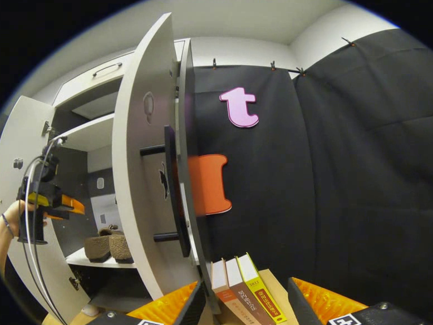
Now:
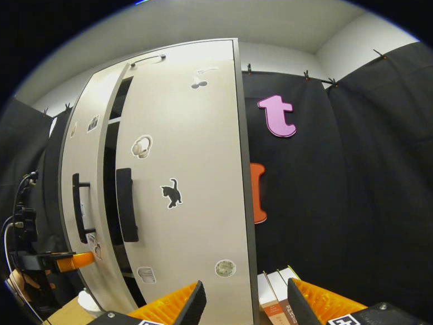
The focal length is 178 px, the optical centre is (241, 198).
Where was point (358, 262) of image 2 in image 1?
[329, 251]
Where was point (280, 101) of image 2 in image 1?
[242, 93]
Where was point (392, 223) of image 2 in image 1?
[361, 211]
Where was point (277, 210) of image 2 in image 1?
[240, 200]
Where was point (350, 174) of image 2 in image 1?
[316, 162]
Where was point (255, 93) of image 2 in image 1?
[218, 86]
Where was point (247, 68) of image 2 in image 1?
[212, 63]
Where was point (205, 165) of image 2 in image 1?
hidden
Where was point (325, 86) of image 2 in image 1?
[292, 75]
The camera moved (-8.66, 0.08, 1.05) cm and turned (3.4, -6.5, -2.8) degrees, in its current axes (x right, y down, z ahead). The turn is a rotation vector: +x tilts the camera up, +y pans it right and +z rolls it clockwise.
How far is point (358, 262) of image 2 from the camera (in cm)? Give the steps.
In image 1: (329, 251)
Lens distortion: too large to triangulate
Depth by eye ≈ 82.6 cm
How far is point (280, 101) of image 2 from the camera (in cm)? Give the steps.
In image 1: (242, 93)
Lens distortion: too large to triangulate
Depth by eye ≈ 87.7 cm
